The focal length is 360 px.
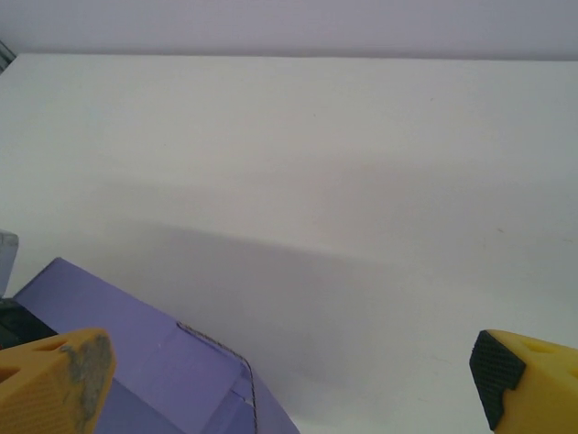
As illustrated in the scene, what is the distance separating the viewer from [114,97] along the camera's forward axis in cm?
53.4

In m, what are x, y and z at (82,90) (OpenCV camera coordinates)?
(-0.326, -0.200, 0.561)

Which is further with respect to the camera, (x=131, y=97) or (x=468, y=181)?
(x=131, y=97)

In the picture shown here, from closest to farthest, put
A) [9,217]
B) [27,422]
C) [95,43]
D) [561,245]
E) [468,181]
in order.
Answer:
[27,422] < [561,245] < [468,181] < [9,217] < [95,43]

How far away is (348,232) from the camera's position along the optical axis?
1.140ft

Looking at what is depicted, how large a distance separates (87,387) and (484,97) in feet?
1.46

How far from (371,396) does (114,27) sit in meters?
0.61

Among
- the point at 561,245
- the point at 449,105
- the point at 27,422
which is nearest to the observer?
the point at 27,422

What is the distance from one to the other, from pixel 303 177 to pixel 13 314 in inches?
10.88

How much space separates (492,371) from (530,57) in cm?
47.1

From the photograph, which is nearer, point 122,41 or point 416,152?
point 416,152

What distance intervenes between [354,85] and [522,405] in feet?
1.39

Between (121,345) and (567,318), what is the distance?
0.32 m

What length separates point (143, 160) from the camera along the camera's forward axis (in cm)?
45.5

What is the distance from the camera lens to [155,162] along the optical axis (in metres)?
0.45

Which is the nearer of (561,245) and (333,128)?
(561,245)

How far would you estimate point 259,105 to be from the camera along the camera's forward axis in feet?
1.51

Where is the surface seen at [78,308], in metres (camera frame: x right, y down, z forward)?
(-0.131, 0.057, 0.220)

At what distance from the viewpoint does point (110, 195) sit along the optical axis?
43.5 cm

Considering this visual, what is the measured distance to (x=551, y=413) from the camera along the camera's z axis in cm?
6.7

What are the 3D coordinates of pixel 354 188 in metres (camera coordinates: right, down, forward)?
(0.068, -0.029, 0.371)

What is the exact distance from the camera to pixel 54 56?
2.072 ft

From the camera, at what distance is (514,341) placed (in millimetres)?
82
